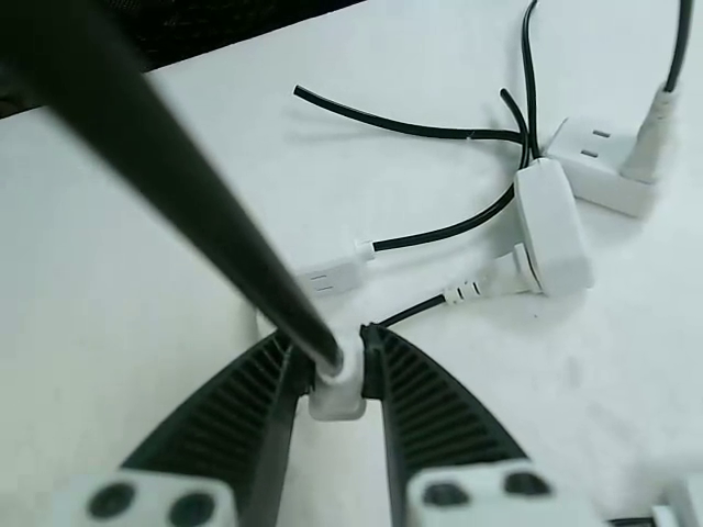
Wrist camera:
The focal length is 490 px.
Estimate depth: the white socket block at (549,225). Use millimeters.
Around 191 millimeters.
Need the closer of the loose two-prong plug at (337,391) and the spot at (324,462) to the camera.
The loose two-prong plug at (337,391).
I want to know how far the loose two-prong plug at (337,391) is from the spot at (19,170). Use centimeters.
Around 31.0 centimeters.
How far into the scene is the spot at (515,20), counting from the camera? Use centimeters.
Around 28.9 centimeters.
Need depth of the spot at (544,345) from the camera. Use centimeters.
Around 19.9 centimeters.
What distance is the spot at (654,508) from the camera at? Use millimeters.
Around 161 millimeters.
